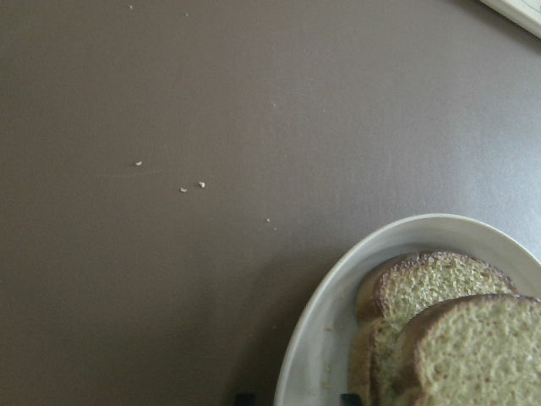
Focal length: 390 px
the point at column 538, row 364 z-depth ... 161 millimeters
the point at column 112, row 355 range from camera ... 147 millimeters
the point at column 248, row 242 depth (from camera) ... 180 millimeters
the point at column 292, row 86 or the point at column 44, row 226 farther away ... The point at column 292, row 86
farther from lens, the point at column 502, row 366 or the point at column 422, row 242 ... The point at column 422, row 242
